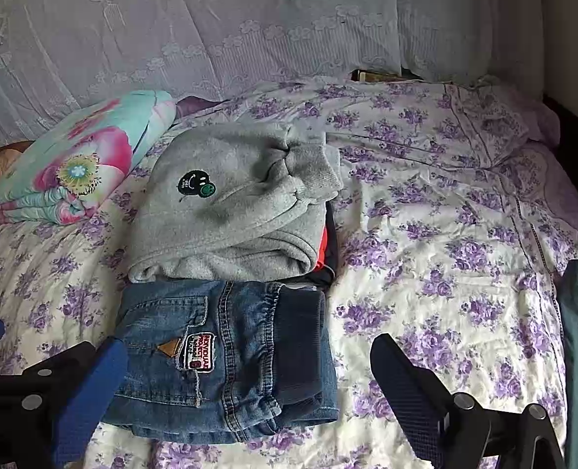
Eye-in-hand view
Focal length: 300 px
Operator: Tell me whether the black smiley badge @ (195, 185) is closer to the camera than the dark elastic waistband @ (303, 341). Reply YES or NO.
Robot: NO
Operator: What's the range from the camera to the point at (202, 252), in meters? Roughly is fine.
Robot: Maybe 0.29 m.
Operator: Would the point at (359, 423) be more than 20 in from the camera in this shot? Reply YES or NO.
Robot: NO
